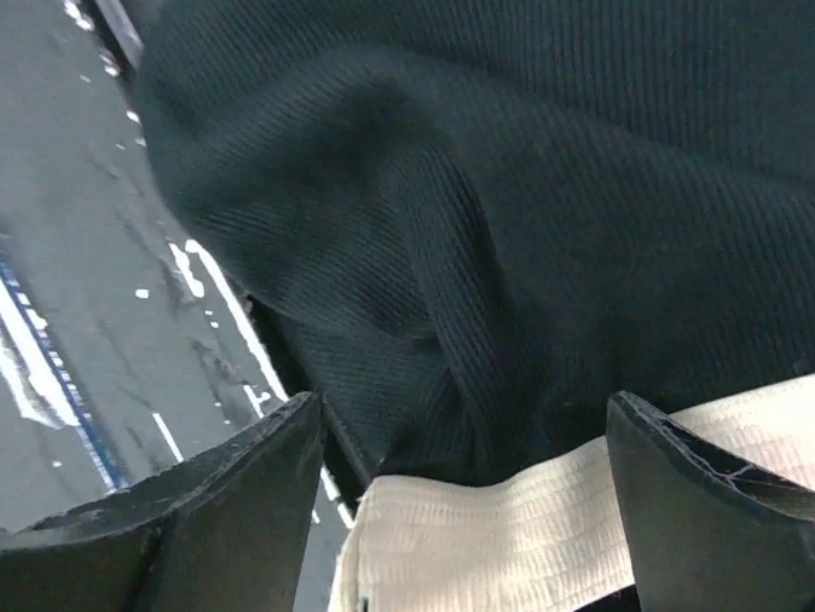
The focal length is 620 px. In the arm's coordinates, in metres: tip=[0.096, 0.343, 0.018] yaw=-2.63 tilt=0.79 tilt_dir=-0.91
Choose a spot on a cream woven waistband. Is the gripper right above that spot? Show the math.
Cream woven waistband: pixel (539, 538)
Spot straight below the gripper: (463, 403)
Gap right in the picture: about 0.019 m
Gap up in the picture: about -0.028 m
Picture right, in the arm's axes = (cos(yaw), sin(yaw)) = (cos(-2.63), sin(-2.63)) = (-0.872, -0.490)
Picture up, in the arm's axes = (-sin(yaw), cos(yaw)) = (0.490, -0.872)
Move = gap right * picture right + gap up * picture up = 0.019 * (-0.872, -0.490) + (-0.028) * (0.490, -0.872) = (-0.030, 0.015) m
Goal = tip + move = (0.096, 0.343) + (-0.030, 0.015) = (0.066, 0.358) m
Length of the move = sqrt((-0.030)^2 + 0.015^2) = 0.034 m
Lined up (within 0.02 m)? 0.034 >= 0.02, so no
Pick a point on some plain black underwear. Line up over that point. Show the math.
Plain black underwear: pixel (667, 204)
Spot straight below the gripper: (463, 403)
Gap right in the picture: about 0.046 m
Gap up in the picture: about 0.047 m
Picture right, in the arm's axes = (cos(yaw), sin(yaw)) = (cos(-2.63), sin(-2.63)) = (-0.872, -0.490)
Picture up, in the arm's axes = (-sin(yaw), cos(yaw)) = (0.490, -0.872)
Move = gap right * picture right + gap up * picture up = 0.046 * (-0.872, -0.490) + 0.047 * (0.490, -0.872) = (-0.017, -0.064) m
Goal = tip + move = (0.096, 0.343) + (-0.017, -0.064) = (0.079, 0.279) m
Length of the move = sqrt((-0.017)^2 + (-0.064)^2) = 0.066 m
Lined up to begin with (within 0.02 m)? 0.066 >= 0.02, so no
